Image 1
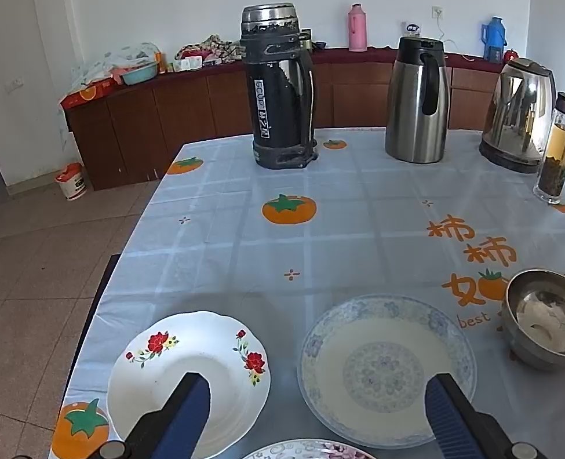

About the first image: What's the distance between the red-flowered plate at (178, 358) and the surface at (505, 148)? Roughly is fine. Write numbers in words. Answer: Seventy-five centimetres
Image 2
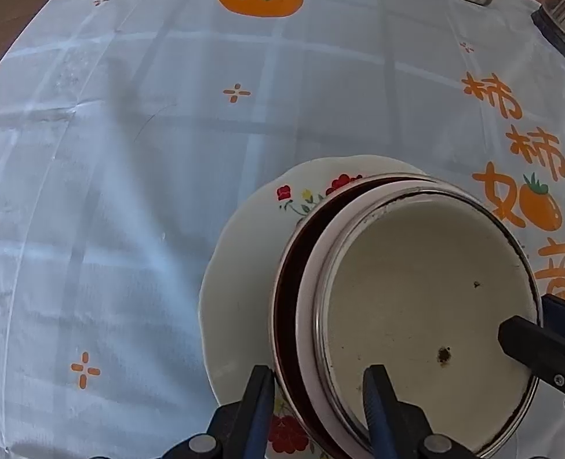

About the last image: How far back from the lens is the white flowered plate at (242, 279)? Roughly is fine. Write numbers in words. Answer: Sixteen centimetres
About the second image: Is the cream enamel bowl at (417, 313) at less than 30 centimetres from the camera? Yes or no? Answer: Yes
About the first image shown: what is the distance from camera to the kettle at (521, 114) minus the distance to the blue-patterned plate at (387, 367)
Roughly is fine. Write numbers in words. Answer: Twenty-eight centimetres
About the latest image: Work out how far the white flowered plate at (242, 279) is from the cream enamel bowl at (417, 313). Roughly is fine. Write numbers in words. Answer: Eight centimetres
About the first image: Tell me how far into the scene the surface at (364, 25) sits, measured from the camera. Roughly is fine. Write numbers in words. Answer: Two hundred seventeen centimetres
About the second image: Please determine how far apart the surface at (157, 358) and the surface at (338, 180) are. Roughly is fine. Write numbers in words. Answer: Fourteen centimetres
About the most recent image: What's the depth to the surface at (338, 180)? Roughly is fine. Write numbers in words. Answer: Nineteen centimetres
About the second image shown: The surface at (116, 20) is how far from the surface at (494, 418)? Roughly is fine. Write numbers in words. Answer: Forty-three centimetres
